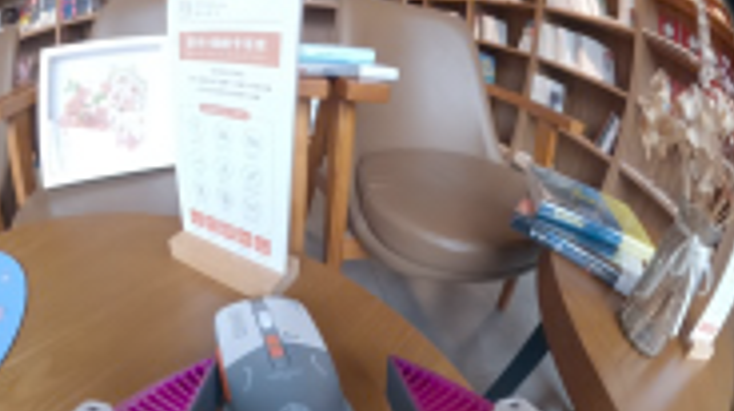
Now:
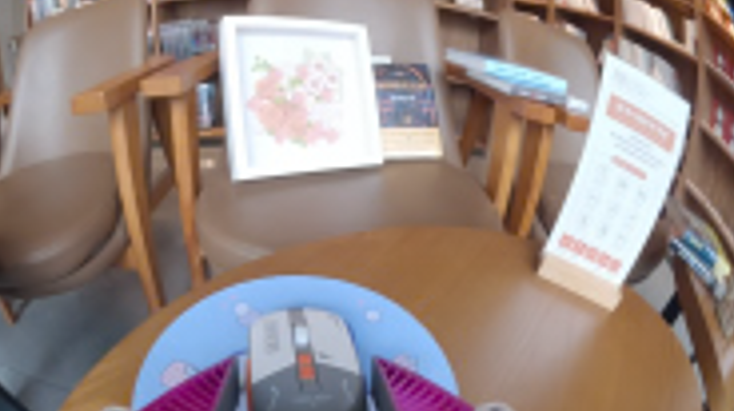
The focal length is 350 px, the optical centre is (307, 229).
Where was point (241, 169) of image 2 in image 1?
[49, 178]
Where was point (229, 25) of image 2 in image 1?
[44, 57]
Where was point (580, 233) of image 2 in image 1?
[206, 205]
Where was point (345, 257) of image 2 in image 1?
[23, 240]
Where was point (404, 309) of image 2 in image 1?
[27, 277]
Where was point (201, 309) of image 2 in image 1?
out of view
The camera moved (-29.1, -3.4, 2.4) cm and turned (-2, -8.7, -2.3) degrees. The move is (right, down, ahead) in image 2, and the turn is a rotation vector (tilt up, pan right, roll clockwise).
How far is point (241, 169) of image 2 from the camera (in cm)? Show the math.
Match in image 1: (49, 178)
Lens distortion: too large to triangulate
Depth ≈ 56.1 cm
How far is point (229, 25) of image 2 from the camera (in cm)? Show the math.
Match in image 1: (44, 57)
Lens distortion: too large to triangulate
Depth ≈ 50.0 cm
